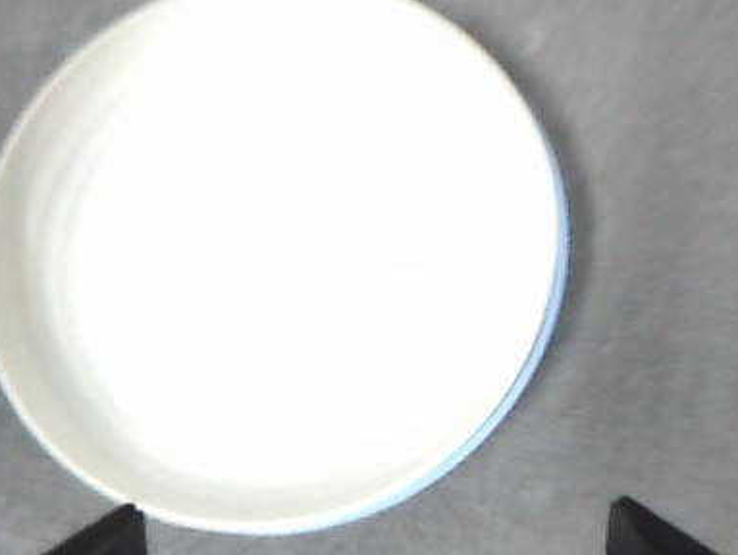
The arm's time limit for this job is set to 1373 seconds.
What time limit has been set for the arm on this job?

The time limit is set to 1373 seconds.

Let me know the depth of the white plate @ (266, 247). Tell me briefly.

Roughly 333 millimetres.

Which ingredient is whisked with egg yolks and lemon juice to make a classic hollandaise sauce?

Melted butter

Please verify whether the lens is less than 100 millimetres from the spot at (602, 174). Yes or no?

No

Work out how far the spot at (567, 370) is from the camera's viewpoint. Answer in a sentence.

The depth is 301 millimetres.

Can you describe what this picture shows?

A round, shallow white dish with a light blue outer side sits on a grey surface, with two dark gripper tips at the bottom corners.

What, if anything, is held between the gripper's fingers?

Nothing

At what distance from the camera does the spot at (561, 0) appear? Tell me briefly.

Close to 350 millimetres.

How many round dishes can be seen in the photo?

One

